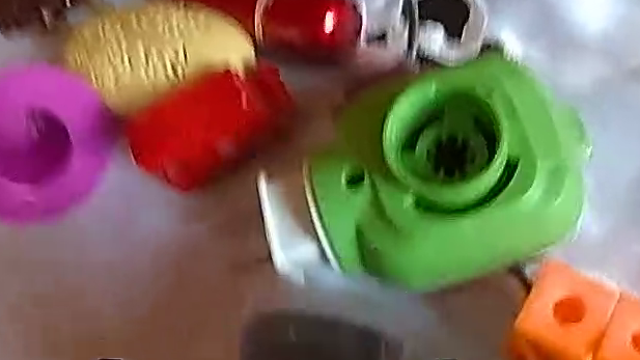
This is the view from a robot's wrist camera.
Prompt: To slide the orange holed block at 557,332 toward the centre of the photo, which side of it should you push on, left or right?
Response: right

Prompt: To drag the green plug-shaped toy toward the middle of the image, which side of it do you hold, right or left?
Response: left

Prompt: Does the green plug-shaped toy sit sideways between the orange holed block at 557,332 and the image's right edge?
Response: no

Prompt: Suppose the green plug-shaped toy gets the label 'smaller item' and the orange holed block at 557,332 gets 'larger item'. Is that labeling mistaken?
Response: yes

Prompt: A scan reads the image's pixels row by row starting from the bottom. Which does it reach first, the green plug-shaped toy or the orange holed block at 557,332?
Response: the orange holed block

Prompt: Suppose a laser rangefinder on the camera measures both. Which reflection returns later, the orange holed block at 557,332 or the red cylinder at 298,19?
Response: the red cylinder

